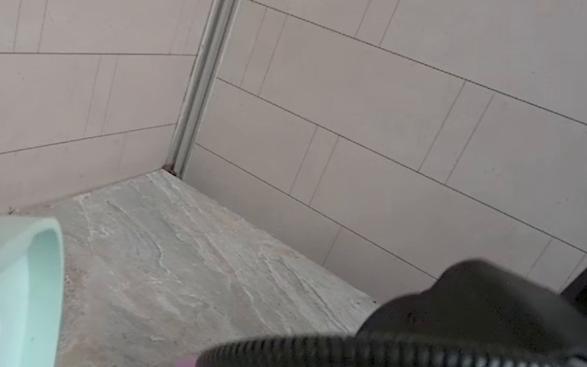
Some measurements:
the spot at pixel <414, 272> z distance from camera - 33.7 in.
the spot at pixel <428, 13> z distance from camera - 30.5 in.
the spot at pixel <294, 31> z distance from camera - 33.4 in.
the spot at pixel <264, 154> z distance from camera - 35.9 in.
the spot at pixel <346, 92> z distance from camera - 33.0 in.
